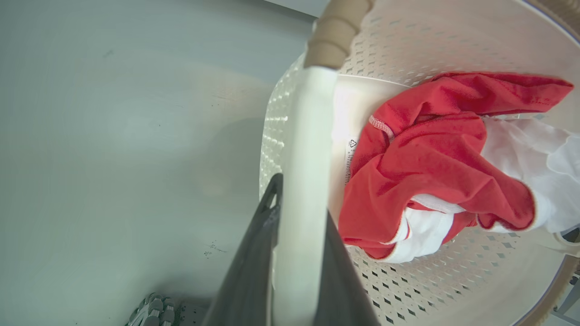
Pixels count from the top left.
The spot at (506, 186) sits 162 millimetres from the camera.
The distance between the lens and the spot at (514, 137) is 185 millimetres.
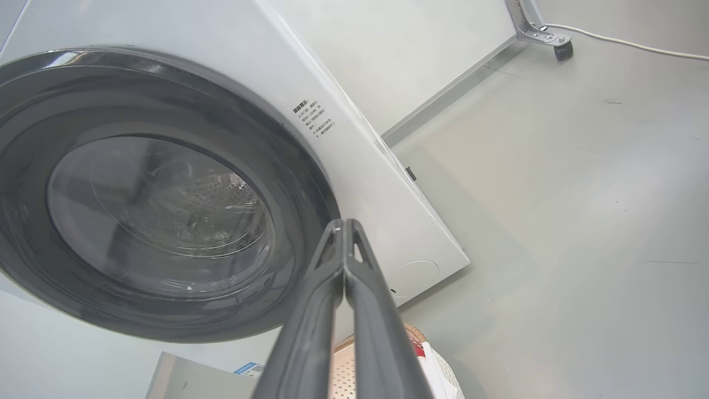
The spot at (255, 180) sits 362 millimetres from the camera.
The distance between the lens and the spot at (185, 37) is 279 millimetres.
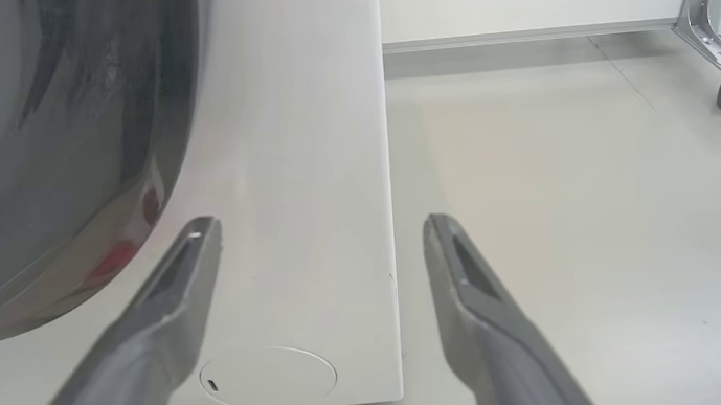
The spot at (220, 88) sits 262 millimetres from the camera.
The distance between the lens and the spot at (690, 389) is 487 millimetres.
